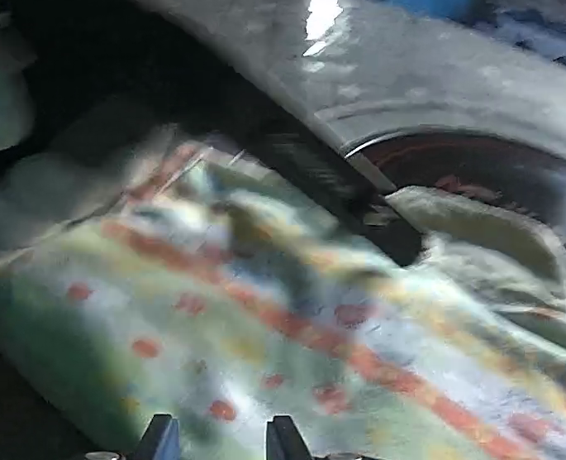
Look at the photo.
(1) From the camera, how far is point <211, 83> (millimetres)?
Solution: It's about 152 mm away.
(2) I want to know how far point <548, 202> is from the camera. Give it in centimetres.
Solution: 36.1 cm, roughly.
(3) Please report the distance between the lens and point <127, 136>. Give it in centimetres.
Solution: It's about 18.3 cm away.
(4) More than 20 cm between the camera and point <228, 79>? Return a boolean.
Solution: False
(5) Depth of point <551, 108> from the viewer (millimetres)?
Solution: Around 495 mm.
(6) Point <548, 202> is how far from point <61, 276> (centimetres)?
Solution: roughly 28.9 cm
